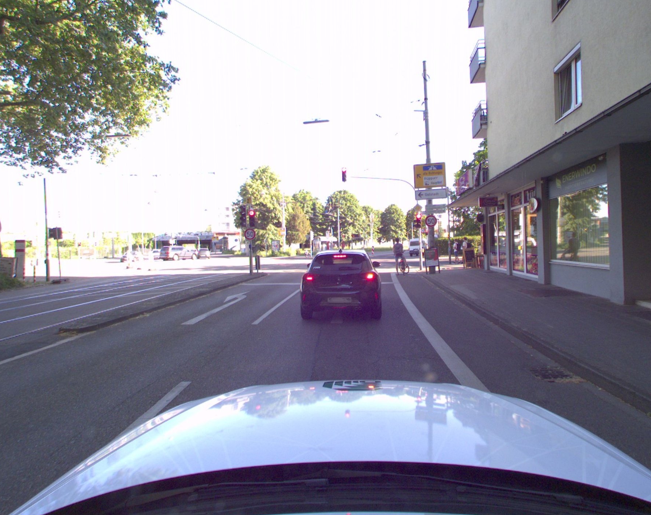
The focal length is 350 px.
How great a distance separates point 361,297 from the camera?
701 cm

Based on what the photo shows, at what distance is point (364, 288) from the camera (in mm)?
7130

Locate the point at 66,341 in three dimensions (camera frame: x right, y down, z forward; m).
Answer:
(-4.22, 1.35, 6.15)

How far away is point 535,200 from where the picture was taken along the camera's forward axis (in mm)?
10292

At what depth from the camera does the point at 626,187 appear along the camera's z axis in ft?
21.7

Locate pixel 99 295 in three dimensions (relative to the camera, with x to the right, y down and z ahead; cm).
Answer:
(-749, 124, 1244)

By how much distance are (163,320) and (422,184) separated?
13.4 m

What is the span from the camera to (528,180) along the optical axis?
417 inches

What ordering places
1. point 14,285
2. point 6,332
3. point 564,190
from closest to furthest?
point 6,332 < point 564,190 < point 14,285

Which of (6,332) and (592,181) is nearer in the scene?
(6,332)

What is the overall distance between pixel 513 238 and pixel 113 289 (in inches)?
611

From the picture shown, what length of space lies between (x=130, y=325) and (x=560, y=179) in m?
11.0

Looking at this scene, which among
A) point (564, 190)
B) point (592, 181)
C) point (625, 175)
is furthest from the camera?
point (564, 190)

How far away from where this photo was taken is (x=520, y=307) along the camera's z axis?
284 inches

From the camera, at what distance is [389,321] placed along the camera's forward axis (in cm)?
706

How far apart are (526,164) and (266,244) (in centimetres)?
5416

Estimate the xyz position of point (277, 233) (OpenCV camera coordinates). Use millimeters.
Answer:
(-8449, -4345, 64646)

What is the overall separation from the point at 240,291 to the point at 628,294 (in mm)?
10736

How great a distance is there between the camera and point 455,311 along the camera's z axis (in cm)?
784

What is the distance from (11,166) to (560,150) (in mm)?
30864

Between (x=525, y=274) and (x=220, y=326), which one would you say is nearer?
(x=220, y=326)

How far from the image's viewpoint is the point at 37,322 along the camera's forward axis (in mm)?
7975

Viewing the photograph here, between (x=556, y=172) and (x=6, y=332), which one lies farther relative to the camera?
(x=556, y=172)
